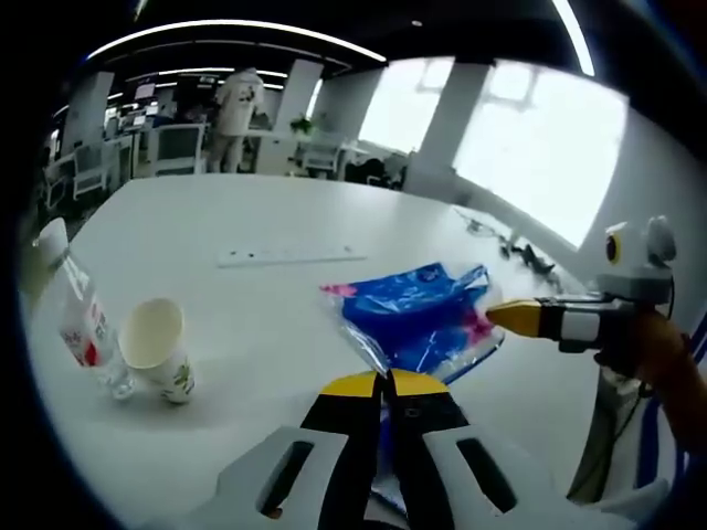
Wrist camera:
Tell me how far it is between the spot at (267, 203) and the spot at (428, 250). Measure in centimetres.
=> ~45.6 centimeters.
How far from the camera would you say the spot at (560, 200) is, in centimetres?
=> ~159.1 centimeters.
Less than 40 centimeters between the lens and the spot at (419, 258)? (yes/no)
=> No.
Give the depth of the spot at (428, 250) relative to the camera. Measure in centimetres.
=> ~62.7 centimeters.
